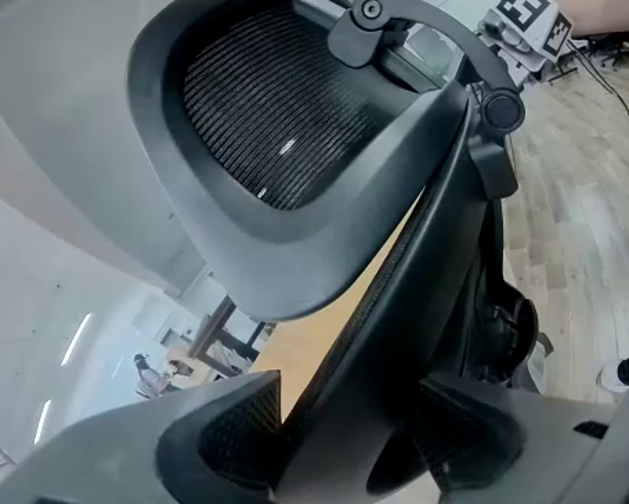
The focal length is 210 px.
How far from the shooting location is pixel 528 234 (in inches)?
36.31

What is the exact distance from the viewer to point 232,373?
3.380 ft

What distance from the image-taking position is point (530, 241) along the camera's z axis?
88.8 cm

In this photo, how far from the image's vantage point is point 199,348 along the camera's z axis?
951 mm

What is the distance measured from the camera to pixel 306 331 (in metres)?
0.775
